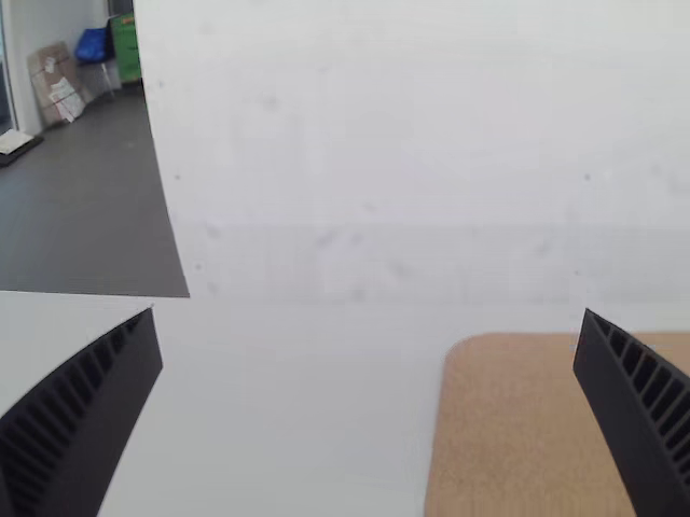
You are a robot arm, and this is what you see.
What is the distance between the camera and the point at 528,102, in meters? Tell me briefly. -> Estimated at 0.640m.
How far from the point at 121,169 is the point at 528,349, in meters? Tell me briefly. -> Around 2.896m.
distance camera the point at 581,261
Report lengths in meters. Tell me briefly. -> Estimated at 0.741m.
